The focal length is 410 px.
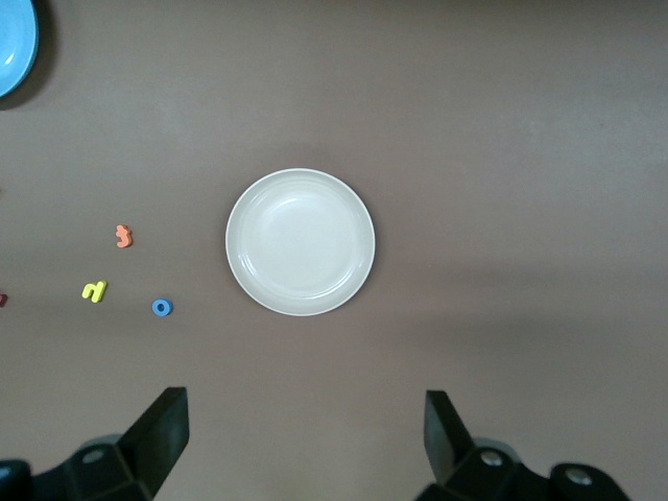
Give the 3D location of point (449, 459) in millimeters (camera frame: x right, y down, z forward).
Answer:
(33, 60, 117)

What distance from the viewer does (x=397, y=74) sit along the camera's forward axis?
0.518m

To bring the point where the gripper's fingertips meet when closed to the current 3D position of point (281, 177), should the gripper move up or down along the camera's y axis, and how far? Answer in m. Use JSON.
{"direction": "up", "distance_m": 0.157}

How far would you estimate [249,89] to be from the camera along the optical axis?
0.525 m

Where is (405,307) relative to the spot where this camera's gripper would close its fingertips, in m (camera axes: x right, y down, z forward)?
(0.108, 0.019, 0.409)

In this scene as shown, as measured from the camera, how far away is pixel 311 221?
548mm

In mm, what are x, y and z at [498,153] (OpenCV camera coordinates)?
(215, -130, 534)

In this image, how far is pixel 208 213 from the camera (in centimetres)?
55.5

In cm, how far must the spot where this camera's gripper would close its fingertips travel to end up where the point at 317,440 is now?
50.5

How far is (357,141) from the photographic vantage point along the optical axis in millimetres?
534

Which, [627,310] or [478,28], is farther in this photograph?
[627,310]

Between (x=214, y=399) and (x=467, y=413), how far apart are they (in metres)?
0.379

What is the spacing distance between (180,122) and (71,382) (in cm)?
42.3

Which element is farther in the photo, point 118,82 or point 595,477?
point 118,82

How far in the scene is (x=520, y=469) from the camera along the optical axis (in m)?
0.102

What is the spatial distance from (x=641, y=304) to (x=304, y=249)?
482mm

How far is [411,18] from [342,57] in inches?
3.90

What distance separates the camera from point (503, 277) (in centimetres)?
56.3

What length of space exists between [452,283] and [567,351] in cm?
19.9

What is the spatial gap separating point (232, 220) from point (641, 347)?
1.985 feet

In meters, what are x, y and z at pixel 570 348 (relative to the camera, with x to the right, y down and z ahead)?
(0.337, 0.139, 0.578)

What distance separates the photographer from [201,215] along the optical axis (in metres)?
0.556

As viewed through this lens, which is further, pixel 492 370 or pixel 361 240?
pixel 492 370

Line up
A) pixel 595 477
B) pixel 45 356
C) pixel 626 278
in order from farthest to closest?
pixel 45 356
pixel 626 278
pixel 595 477

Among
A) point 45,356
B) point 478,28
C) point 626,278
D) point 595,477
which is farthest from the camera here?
point 45,356

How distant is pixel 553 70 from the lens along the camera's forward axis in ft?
1.688

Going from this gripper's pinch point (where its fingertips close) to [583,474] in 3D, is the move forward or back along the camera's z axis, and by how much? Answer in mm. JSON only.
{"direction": "back", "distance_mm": 69}
